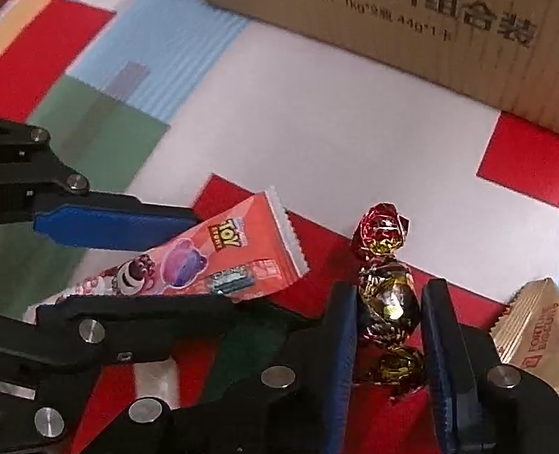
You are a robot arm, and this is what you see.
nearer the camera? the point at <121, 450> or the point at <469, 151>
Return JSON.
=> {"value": "point at <121, 450>"}
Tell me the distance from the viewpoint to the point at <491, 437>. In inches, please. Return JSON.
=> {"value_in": 2.5}
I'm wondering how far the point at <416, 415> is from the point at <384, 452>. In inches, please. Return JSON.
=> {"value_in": 0.7}
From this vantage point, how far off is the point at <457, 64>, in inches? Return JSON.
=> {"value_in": 6.4}
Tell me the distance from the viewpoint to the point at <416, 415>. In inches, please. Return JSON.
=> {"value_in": 5.5}
